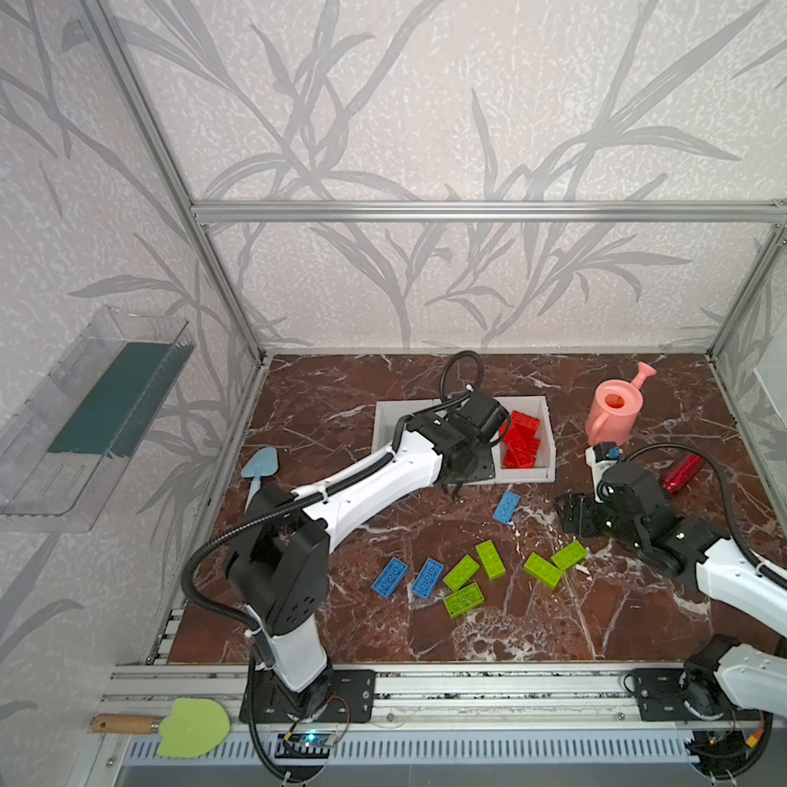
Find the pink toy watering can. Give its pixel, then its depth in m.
(612, 416), 0.969 m
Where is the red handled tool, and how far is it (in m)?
(686, 469), 0.974 m
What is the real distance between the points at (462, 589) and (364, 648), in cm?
18.6
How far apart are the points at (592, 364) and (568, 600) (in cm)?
58.1
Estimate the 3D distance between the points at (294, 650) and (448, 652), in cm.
31.3
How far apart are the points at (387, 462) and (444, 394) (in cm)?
26.5
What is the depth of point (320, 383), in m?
1.17
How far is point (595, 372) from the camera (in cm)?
119.8
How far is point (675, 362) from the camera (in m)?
1.22
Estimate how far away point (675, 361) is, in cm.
121.9
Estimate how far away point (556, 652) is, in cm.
79.6
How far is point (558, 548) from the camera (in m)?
0.90
